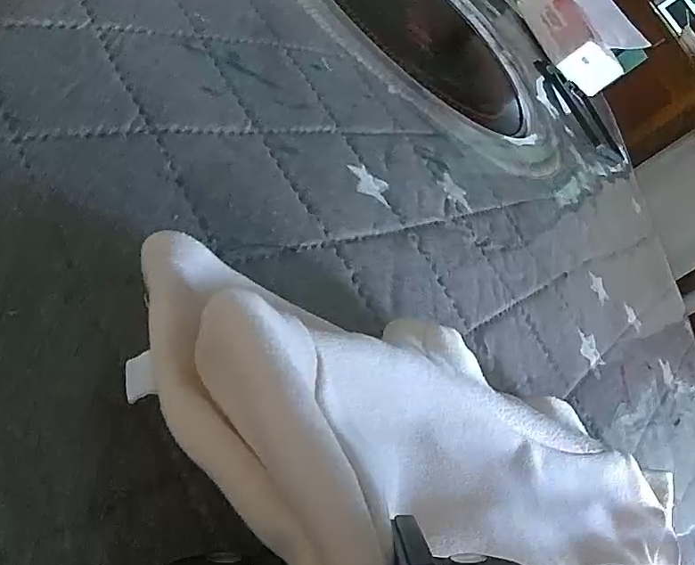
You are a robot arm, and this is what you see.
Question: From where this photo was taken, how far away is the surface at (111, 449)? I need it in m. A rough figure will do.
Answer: Roughly 0.15 m from the viewpoint.

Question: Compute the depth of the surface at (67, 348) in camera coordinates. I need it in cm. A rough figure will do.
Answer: Depth: 16 cm.

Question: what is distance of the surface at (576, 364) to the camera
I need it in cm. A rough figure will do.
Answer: About 34 cm from the camera.

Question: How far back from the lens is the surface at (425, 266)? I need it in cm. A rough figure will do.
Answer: 29 cm from the camera.

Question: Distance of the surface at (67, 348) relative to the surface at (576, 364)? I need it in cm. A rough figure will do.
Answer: About 27 cm, straight-line.

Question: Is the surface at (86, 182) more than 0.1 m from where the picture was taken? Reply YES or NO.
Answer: YES

